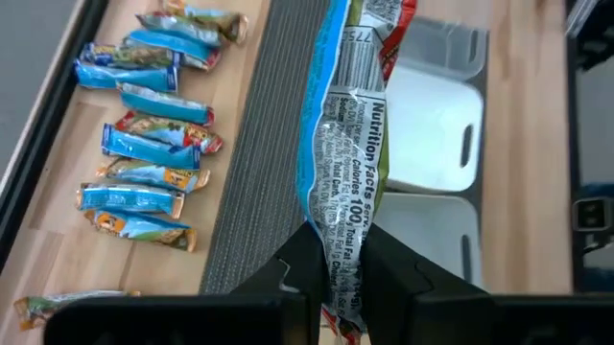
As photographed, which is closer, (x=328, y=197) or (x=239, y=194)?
(x=328, y=197)

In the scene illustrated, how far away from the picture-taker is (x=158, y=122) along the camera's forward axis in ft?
1.305

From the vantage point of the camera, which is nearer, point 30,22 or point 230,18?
point 230,18

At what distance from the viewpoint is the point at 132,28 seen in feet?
1.460

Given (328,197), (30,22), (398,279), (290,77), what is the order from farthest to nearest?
(30,22)
(290,77)
(328,197)
(398,279)

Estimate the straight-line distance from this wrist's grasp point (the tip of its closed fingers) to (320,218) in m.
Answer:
0.023

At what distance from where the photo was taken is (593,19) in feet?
1.862

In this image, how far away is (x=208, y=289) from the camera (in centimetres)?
37.9

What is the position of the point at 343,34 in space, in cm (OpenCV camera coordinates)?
(1.0, -4.1, 8.9)

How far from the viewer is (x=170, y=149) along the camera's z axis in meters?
0.394

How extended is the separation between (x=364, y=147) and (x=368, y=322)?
0.048 meters

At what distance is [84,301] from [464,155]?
0.421 metres

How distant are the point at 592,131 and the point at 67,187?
76.5 cm

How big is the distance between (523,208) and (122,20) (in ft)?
2.102

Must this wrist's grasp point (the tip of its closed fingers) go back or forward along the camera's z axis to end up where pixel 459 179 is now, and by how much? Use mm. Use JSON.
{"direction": "forward", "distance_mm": 263}

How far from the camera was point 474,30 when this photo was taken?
0.504 metres

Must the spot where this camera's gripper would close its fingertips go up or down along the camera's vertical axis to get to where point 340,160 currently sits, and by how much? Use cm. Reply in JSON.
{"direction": "up", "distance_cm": 2.3}

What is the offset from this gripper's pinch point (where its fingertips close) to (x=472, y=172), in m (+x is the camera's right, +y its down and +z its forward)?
(0.181, -0.022, 0.253)

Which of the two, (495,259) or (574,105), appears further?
(574,105)

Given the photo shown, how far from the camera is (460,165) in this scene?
392 millimetres

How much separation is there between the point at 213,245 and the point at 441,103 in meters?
0.356

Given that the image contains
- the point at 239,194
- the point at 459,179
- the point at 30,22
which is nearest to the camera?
the point at 459,179

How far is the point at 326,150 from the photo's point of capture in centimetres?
8.9

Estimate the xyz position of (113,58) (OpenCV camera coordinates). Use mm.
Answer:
(-262, -156, 412)

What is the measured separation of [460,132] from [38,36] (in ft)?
2.139

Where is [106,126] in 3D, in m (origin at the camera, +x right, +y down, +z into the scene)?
(-0.256, -0.061, 0.388)

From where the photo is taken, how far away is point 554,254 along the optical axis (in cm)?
43.2
